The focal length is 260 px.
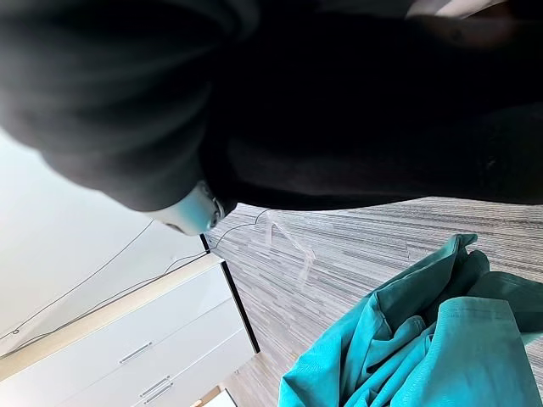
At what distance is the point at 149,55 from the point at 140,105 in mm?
13

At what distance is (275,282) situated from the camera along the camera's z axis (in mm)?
1610

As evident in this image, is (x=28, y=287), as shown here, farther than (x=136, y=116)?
Yes

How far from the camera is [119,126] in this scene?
0.070 meters

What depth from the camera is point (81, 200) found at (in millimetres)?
1705

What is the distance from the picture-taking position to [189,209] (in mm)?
154

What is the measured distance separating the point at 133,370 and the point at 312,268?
146.4 centimetres

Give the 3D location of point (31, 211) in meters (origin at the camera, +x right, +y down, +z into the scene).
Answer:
(-1.429, -0.012, 1.562)

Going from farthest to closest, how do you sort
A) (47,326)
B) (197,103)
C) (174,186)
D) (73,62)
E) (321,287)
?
(47,326), (321,287), (174,186), (197,103), (73,62)

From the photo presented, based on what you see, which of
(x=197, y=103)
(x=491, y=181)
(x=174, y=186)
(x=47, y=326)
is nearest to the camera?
(x=197, y=103)

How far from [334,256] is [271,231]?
45.7 centimetres

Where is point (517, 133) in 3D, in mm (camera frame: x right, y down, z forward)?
(128, -41, 128)

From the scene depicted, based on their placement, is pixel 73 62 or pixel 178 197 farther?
pixel 178 197

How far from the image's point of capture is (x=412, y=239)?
2.777 feet

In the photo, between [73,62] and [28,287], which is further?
[28,287]

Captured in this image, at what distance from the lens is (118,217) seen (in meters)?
1.841

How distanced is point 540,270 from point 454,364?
28.89 inches

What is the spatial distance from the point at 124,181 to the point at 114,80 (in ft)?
0.117

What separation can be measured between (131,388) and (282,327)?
1.133m

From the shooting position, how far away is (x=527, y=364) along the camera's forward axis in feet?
0.463

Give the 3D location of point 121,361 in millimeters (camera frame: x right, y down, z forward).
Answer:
(-950, 986, 1699)

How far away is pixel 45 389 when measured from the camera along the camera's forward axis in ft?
4.836

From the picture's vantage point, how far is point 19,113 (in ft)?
0.208
